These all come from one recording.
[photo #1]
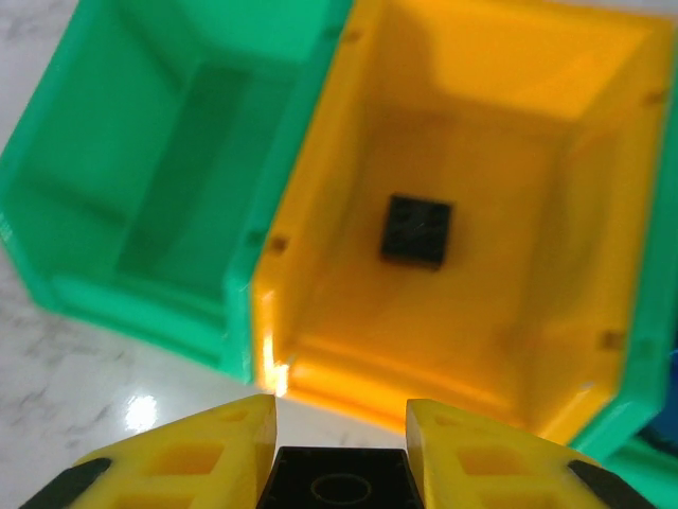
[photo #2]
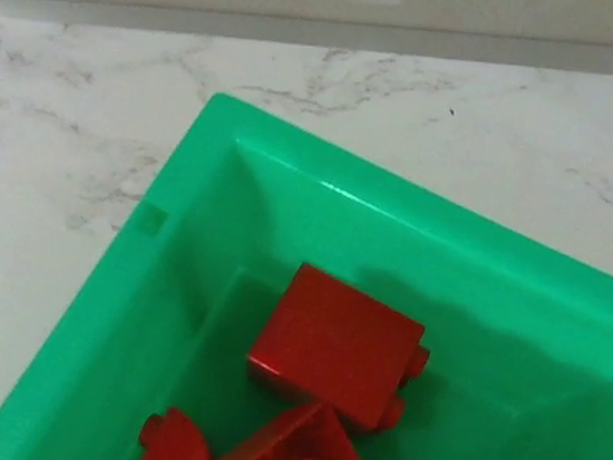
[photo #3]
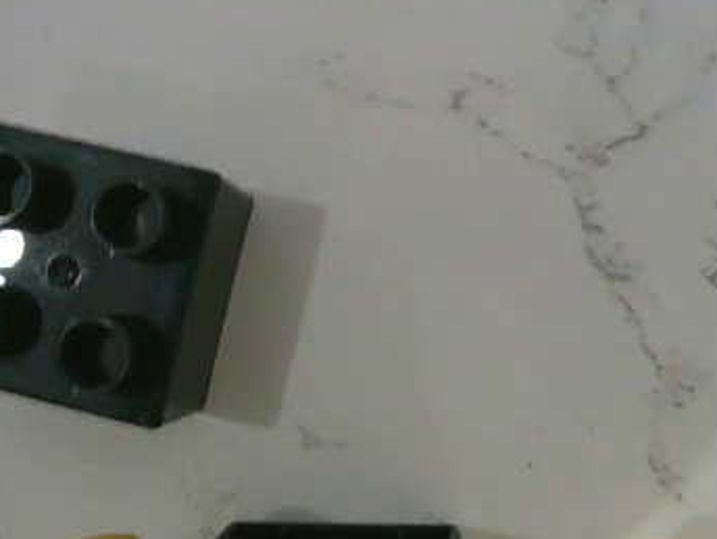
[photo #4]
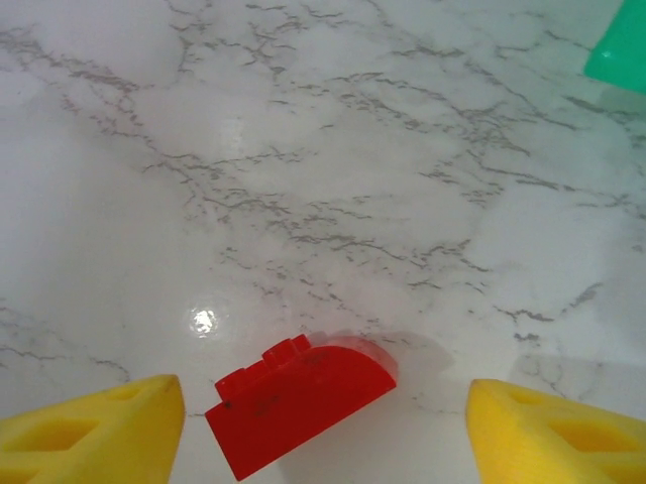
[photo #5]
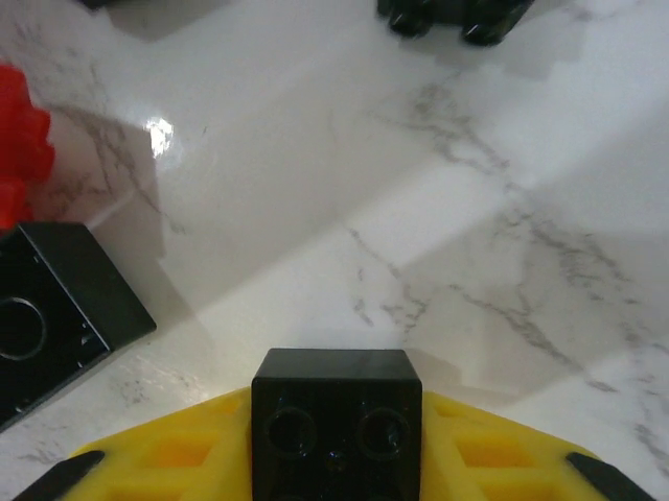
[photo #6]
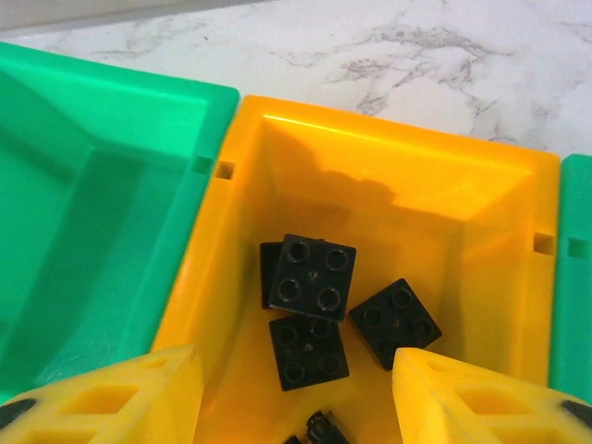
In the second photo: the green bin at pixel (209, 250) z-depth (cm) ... 15.4
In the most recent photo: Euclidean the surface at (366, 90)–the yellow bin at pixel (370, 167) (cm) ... 10.2
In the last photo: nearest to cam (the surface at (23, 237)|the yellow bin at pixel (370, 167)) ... yellow bin at pixel (370, 167)
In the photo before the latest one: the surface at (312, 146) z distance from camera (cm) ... 9.9
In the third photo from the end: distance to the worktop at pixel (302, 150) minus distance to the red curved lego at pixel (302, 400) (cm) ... 3.1
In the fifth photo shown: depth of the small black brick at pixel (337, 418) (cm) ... 7.5
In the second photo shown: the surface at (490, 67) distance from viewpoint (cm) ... 25.0
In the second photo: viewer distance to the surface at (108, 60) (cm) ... 23.6
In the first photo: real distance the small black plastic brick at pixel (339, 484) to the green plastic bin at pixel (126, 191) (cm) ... 20.4
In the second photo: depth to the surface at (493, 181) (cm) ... 22.8
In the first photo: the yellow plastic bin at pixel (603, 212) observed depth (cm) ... 15.5
